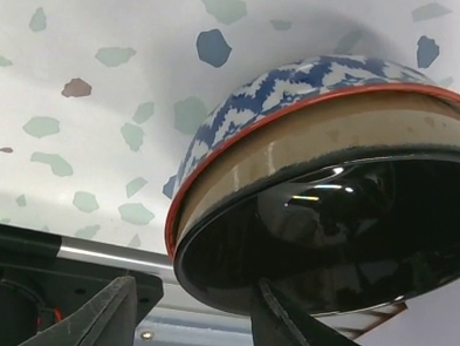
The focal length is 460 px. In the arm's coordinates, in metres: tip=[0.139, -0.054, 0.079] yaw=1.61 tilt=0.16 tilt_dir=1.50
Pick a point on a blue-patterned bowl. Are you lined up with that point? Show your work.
Blue-patterned bowl: at (303, 96)
Going straight down, the gripper lands at: (186, 252)
Offset right in the picture ~ 0.035 m
Offset up in the picture ~ 0.053 m
Picture right, in the arm's axes = (cos(yaw), sin(yaw)) = (cos(1.61), sin(1.61)) = (-0.039, 0.999)
Picture up, in the arm's axes = (-sin(yaw), cos(yaw)) = (-0.999, -0.039)
Move = offset right * picture right + offset up * picture up = 0.035 * (-0.039, 0.999) + 0.053 * (-0.999, -0.039) = (-0.054, 0.033) m
Goal = tip + move = (0.139, -0.054) + (-0.054, 0.033) = (0.085, -0.021) m
Distance to move = sqrt((-0.054)**2 + 0.033**2) = 0.063 m
Lined up (within 0.02 m)? 0.063 >= 0.02, so no
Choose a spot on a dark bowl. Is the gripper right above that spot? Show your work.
Dark bowl: at (363, 231)
Going straight down, the gripper lands at: (186, 252)
Offset right in the picture ~ 0.078 m
Offset up in the picture ~ -0.025 m, ignoring height (the point only appears above the landing spot because of the viewpoint)
Picture right, in the arm's axes = (cos(yaw), sin(yaw)) = (cos(1.61), sin(1.61)) = (-0.039, 0.999)
Picture up, in the arm's axes = (-sin(yaw), cos(yaw)) = (-0.999, -0.039)
Move = offset right * picture right + offset up * picture up = 0.078 * (-0.039, 0.999) + (-0.025) * (-0.999, -0.039) = (0.022, 0.079) m
Goal = tip + move = (0.139, -0.054) + (0.022, 0.079) = (0.161, 0.025) m
Distance to move = sqrt(0.022**2 + 0.079**2) = 0.082 m
Lined up (within 0.02 m)? 0.082 >= 0.02, so no
